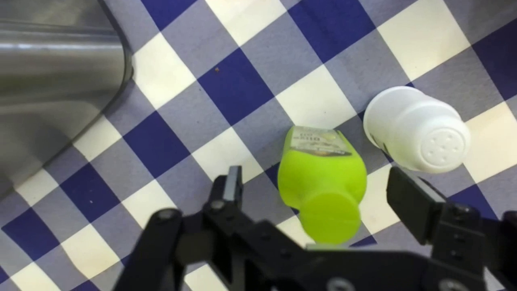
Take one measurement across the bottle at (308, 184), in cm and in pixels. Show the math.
Real span ≈ 4.2 cm
Endpoints: (277, 181), (365, 190)
Span in pixels = √((365 − 277)² + (190 − 181)²) = 88 px
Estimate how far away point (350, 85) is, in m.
0.21
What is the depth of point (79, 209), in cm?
27.0
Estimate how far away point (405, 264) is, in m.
0.09
